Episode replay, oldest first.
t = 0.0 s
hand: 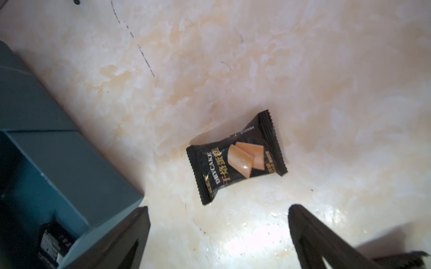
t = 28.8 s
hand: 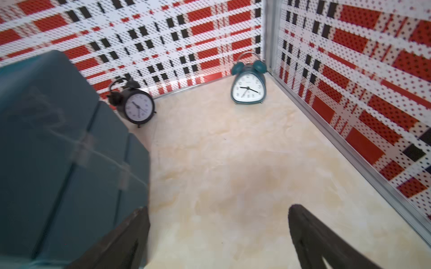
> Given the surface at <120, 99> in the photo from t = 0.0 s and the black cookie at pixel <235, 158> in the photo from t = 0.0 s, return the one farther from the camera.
surface at <120, 99> in the photo from t = 0.0 s
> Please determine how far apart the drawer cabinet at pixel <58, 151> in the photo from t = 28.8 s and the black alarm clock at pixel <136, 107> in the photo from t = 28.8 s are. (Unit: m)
0.276
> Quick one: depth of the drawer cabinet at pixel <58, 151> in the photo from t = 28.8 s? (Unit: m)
0.148
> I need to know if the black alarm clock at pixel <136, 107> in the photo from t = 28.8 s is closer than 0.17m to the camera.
No.
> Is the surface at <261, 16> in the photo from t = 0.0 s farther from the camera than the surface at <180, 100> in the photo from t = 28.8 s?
No.
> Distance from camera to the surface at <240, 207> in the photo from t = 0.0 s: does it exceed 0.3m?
No.
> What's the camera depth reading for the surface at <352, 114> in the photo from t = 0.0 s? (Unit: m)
0.126
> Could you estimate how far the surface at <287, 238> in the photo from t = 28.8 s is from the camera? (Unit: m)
0.213
